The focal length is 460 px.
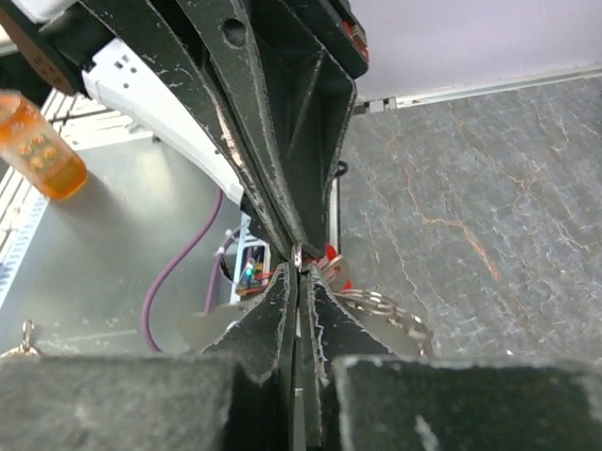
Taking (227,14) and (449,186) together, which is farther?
(449,186)

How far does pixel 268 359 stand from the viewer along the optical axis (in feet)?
0.251

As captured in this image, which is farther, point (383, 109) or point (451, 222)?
point (383, 109)

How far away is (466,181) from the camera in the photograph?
558mm

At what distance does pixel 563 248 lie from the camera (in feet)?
1.566

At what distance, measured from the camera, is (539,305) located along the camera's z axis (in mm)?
450

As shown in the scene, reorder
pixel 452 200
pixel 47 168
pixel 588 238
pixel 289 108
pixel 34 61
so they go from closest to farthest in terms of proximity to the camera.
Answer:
pixel 289 108, pixel 34 61, pixel 588 238, pixel 452 200, pixel 47 168

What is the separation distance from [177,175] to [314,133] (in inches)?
21.40

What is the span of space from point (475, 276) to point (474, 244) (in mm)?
40

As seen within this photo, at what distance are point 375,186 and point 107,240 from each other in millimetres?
378

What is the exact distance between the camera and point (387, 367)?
0.033 meters

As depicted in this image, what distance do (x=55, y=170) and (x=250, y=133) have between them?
629 millimetres

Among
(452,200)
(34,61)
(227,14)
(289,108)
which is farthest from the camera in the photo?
(452,200)

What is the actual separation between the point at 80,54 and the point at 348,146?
1.149 feet

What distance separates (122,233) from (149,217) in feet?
0.142

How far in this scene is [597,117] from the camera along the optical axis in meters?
0.564

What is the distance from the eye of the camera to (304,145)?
173 mm

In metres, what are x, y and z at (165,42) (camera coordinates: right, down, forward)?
(-0.046, -0.061, 0.153)

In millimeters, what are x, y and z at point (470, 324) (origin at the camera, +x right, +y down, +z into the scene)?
(170, 98, 457)

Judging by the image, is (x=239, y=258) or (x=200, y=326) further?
(x=239, y=258)

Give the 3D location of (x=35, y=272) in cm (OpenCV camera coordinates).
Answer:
(-37.2, 6.5, 64.4)

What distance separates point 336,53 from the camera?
184 millimetres

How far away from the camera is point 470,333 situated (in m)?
0.451
